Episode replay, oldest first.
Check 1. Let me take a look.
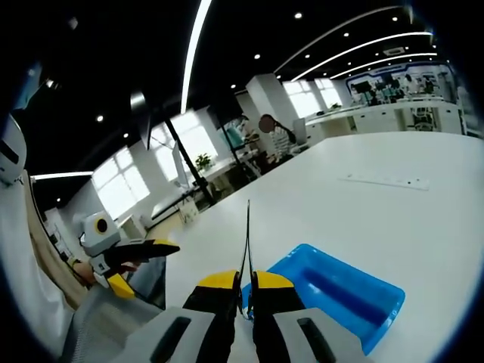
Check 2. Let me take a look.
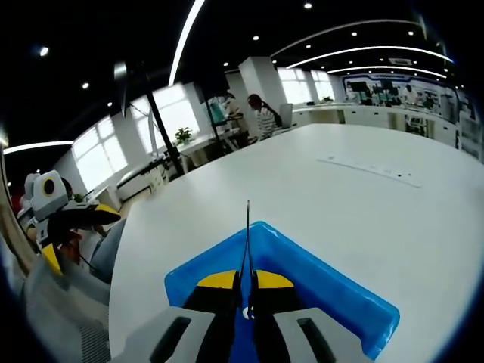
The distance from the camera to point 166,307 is 15 cm.
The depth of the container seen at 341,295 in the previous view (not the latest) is 15 cm.
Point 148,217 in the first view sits 382 cm from the camera.
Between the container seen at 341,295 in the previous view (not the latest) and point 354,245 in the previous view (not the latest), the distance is 10 cm.
